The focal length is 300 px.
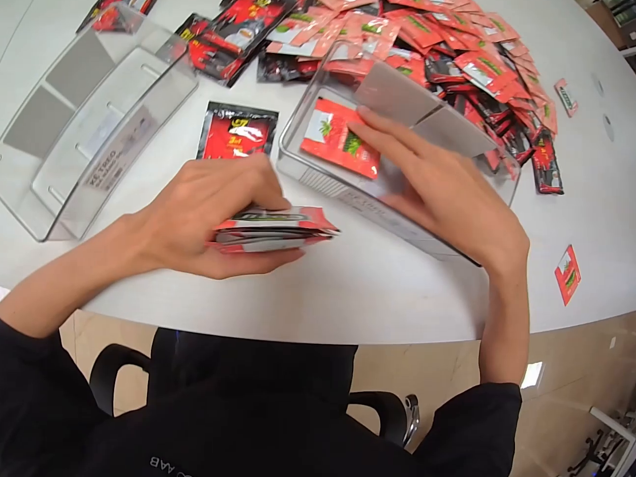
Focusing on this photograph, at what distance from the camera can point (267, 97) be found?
0.899 ft

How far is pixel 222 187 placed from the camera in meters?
0.173

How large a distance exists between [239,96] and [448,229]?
0.746 feet

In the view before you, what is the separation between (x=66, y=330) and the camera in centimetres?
79.0

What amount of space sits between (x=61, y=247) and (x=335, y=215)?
27.5cm

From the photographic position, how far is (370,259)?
0.290m

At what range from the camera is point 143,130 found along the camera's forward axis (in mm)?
220

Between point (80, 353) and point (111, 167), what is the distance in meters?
1.046

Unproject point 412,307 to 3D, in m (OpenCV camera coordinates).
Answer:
(0.100, 0.072, 0.302)

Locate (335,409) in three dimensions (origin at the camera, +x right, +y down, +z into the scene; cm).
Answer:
(3.8, 29.4, 46.2)

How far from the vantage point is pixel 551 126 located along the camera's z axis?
34.9cm

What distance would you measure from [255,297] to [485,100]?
348 millimetres

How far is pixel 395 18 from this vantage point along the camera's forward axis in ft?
0.906

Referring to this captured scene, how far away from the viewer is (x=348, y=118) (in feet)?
0.923

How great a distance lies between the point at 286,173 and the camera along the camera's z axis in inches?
10.80

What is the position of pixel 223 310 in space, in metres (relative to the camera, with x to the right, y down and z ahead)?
(-0.084, 0.065, 0.258)

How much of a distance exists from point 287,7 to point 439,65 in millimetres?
185
